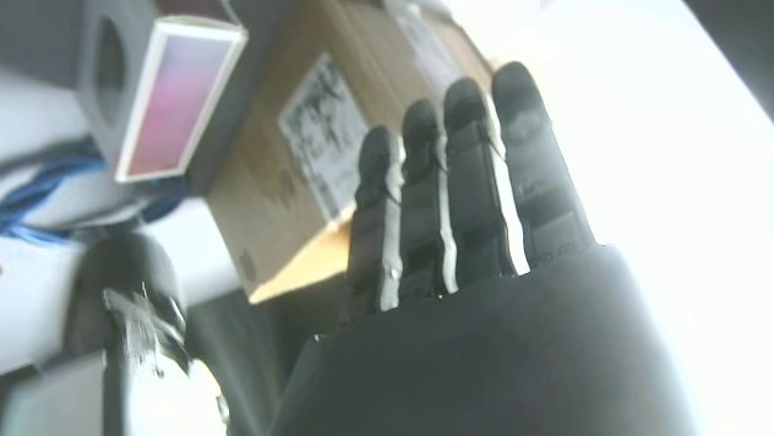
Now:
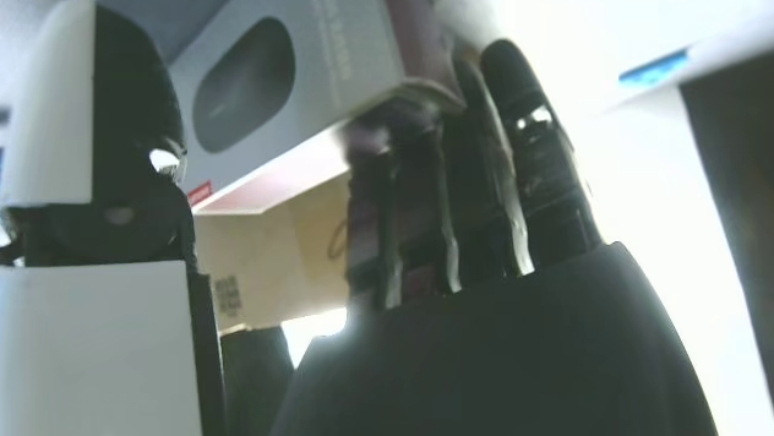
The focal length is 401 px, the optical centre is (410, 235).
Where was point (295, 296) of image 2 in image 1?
[281, 248]
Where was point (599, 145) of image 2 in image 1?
[564, 20]
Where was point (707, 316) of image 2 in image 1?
[736, 155]
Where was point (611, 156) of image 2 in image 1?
[580, 26]
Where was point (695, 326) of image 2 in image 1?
[726, 171]
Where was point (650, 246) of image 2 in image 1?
[650, 103]
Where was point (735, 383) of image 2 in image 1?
out of view
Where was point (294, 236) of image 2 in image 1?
[264, 200]
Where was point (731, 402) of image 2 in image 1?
out of view
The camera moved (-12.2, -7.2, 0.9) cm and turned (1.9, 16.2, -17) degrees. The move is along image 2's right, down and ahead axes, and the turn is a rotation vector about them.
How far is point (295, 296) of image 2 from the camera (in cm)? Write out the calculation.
In image 1: (281, 248)
Lens distortion: small
Corrected for the turn = (281, 248) rotated by (-1.9, -16.2, 17) degrees = (141, 202)
Shift in x = 141 − 295 = -154 px
Pixels from centre = 141 − 410 = -269 px
Depth = (focal length × move right − pixels from centre × move ahead) / shift = (401 × (-12.2) − (-269) × 0.9) / (-154) = (-4892.2 − (-242.1)) / (-154) = -4650.1 / (-154) = 30.2 cm
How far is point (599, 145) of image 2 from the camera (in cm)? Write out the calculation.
In image 1: (564, 20)
Lens distortion: small
Corrected for the turn = (564, 20) rotated by (-1.9, -16.2, 17) degrees = (492, 86)
Shift in x = 492 − 599 = -107 px
Pixels from centre = 492 − 410 = 82 px
Depth = (focal length × move right − pixels from centre × move ahead) / shift = (401 × (-12.2) − 82 × 0.9) / (-107) = (-4892.2 − 73.8) / (-107) = -4966 / (-107) = 46.4 cm
